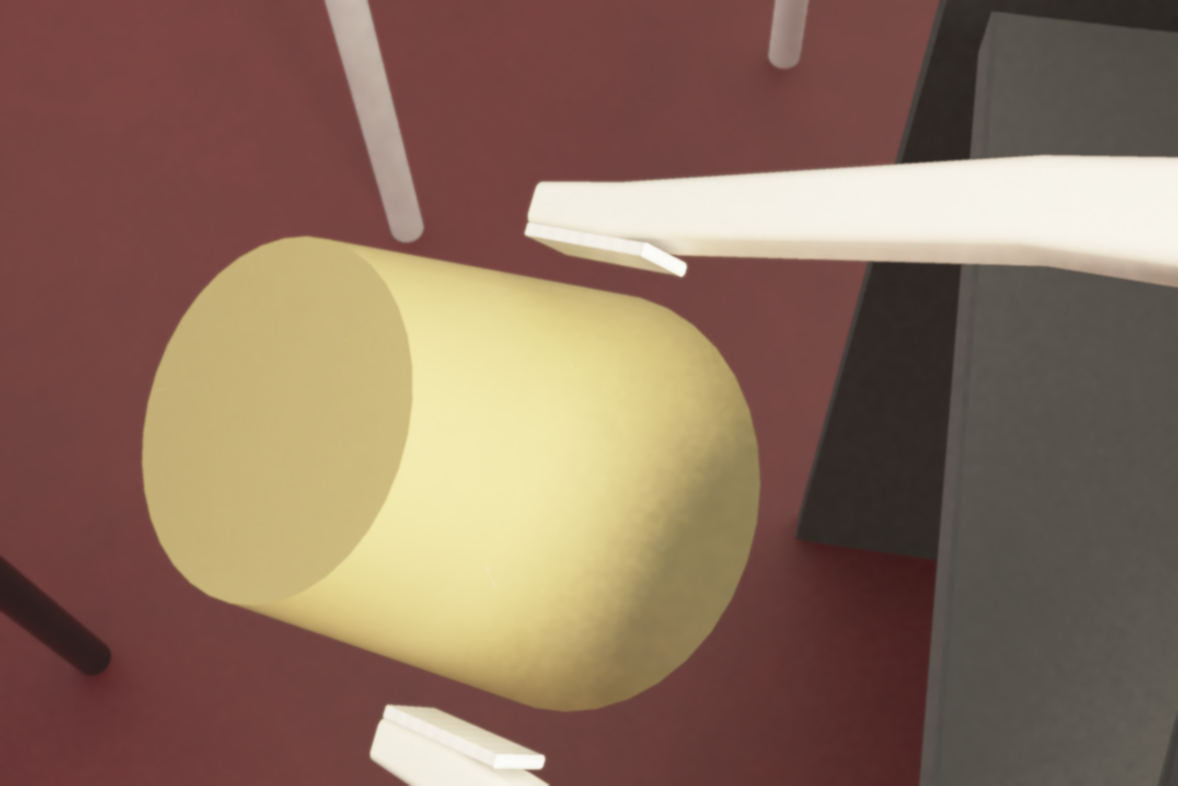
Distance from the cup at pixel (455, 468) to the spot at (432, 559)?
Answer: Close to 1.4 cm.
Report the point-to-point distance between the spot at (706, 136) and the spot at (459, 256).
Answer: That's roughly 24.7 cm.
Can you tell how far the spot at (331, 397) is from the camera?
Answer: Depth: 22.1 cm.
How far off is the cup at pixel (455, 468) from whoever took this picture?
Answer: 21.8 cm or so.
Depth reading at the spot at (260, 291)?
Answer: That's 23.3 cm.
Estimate how far from the lens the spot at (459, 256) is.
Answer: 136.9 cm.
